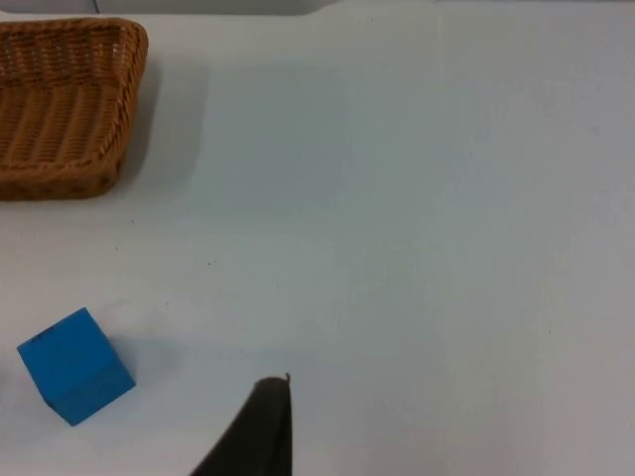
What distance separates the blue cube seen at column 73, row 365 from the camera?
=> Approximately 390 mm
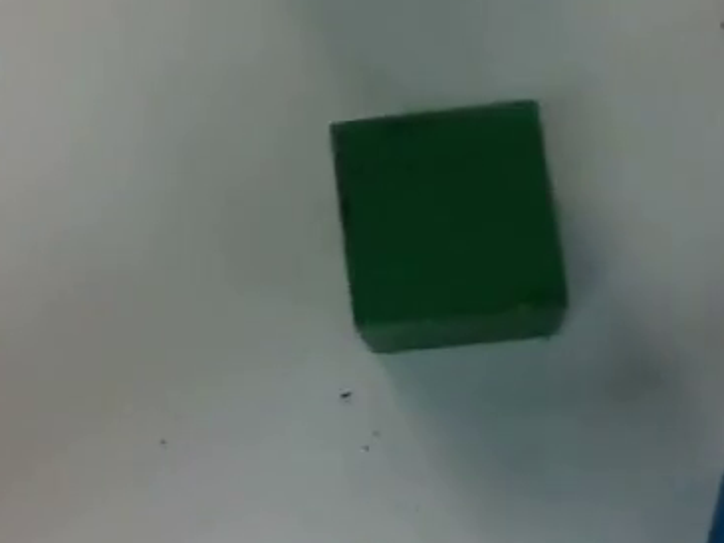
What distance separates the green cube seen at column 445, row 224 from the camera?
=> Approximately 277 mm
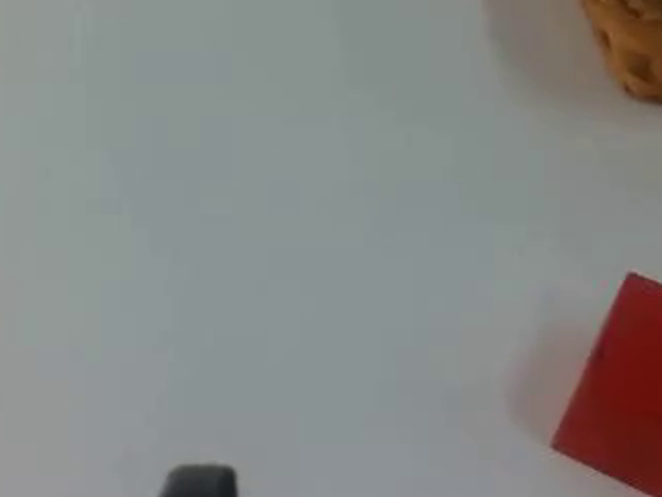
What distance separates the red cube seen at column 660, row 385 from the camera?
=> Approximately 403 mm
